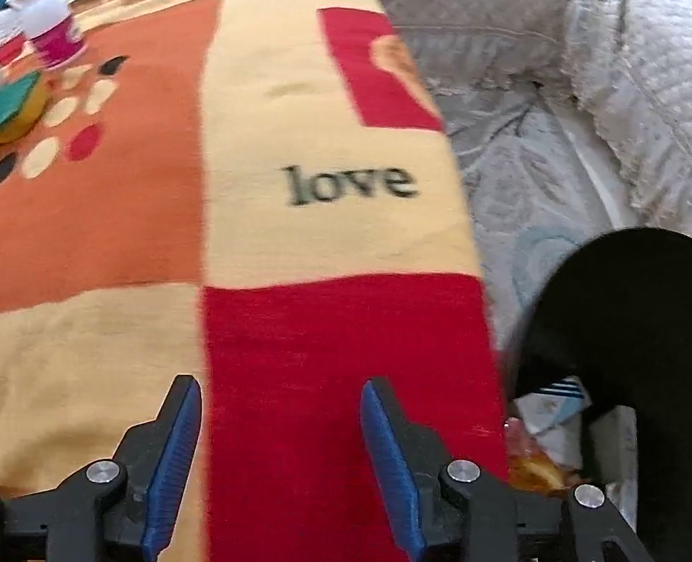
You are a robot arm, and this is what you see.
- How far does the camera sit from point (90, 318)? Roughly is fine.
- 16 centimeters
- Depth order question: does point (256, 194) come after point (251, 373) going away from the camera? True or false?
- True
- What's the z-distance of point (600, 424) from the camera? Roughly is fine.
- 29 centimeters
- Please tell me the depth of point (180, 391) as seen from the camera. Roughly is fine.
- 10 centimeters
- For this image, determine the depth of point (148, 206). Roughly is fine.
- 19 centimeters
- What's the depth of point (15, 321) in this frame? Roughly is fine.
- 16 centimeters
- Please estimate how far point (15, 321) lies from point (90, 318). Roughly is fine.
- 5 centimeters
